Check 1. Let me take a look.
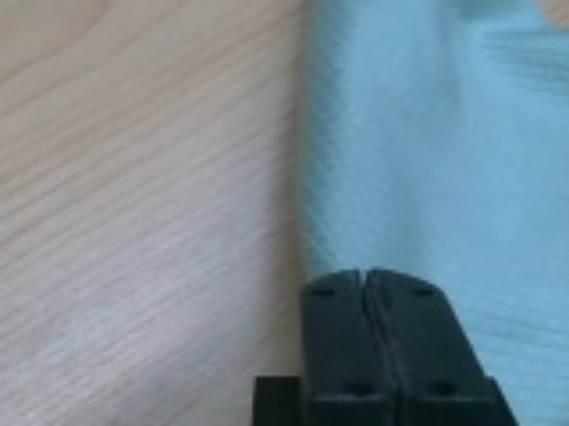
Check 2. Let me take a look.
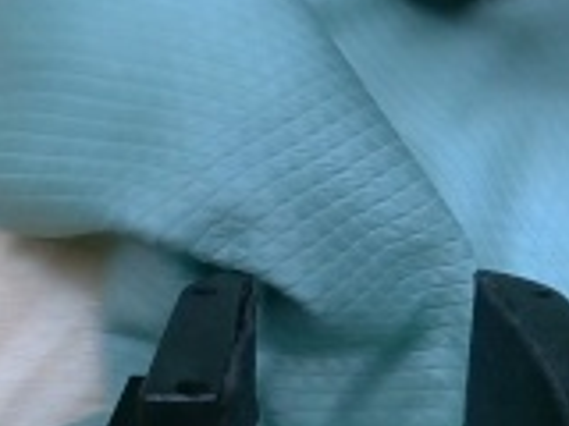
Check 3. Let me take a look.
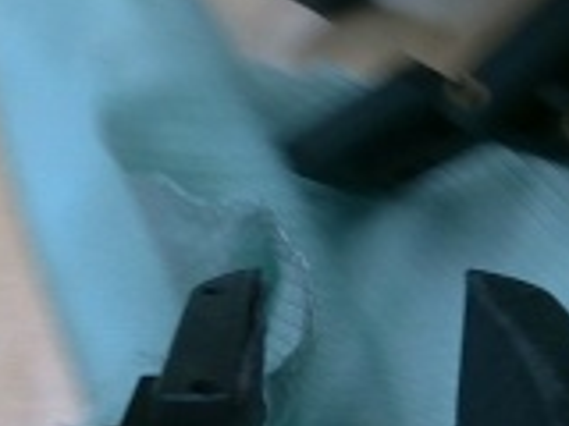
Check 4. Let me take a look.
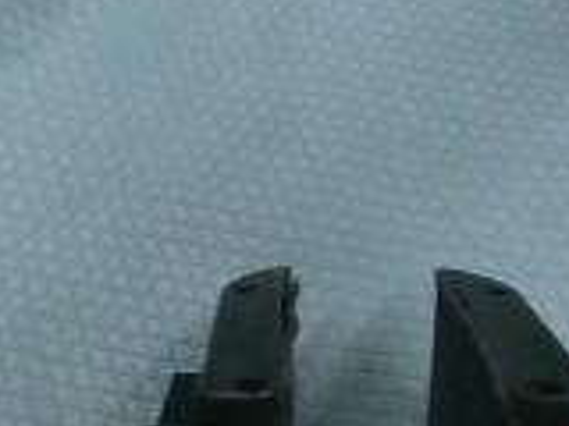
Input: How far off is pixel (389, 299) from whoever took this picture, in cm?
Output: 11.8
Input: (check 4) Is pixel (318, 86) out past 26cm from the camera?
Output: No.
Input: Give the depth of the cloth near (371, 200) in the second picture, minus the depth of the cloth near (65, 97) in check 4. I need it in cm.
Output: -3.5
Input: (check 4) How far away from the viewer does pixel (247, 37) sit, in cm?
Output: 14.0
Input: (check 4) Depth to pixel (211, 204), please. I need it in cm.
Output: 12.5
